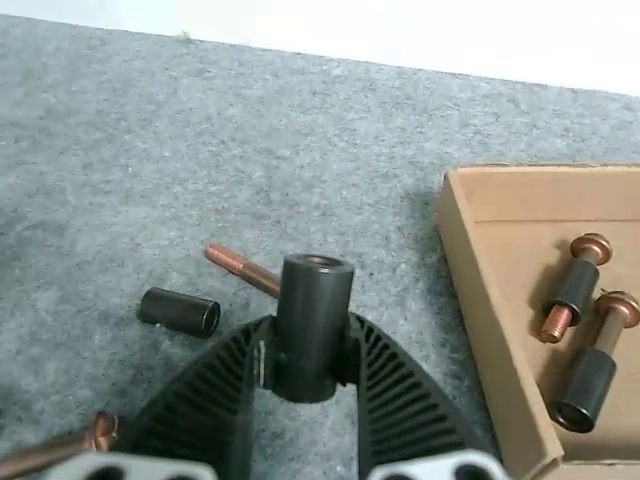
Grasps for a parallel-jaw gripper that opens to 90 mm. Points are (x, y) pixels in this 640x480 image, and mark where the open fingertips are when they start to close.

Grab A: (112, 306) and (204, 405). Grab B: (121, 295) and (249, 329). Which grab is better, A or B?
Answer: B

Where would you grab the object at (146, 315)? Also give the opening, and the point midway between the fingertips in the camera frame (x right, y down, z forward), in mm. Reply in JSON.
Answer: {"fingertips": [[160, 352], [197, 286]], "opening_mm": 39, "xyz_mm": [-73, 37, 218]}

